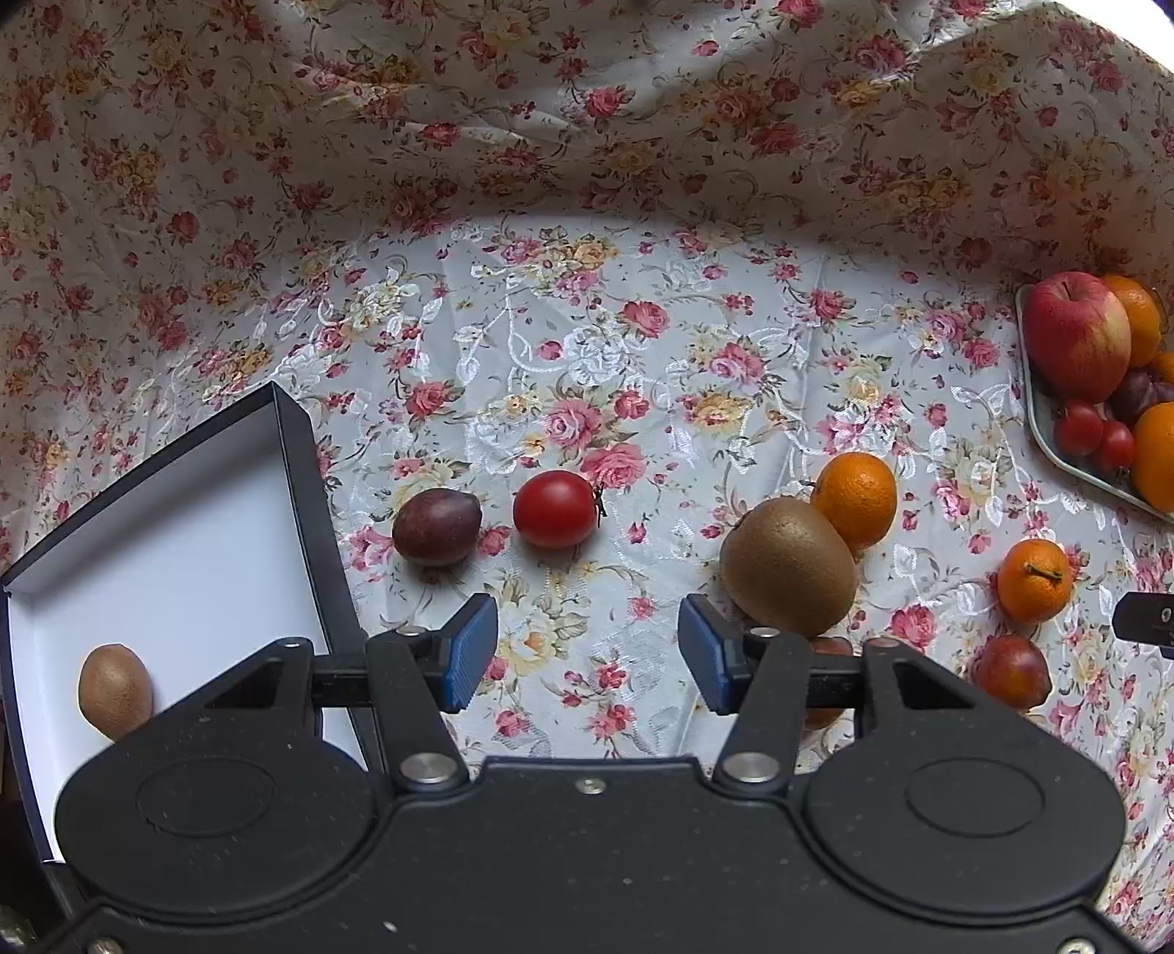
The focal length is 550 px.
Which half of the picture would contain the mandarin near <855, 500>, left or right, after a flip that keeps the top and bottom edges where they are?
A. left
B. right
A
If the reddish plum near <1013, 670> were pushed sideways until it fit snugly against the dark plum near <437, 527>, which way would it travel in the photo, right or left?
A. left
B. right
A
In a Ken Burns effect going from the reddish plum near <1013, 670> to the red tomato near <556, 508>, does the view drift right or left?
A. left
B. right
A
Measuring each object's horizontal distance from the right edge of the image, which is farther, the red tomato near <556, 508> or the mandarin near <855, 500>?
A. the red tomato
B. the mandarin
A
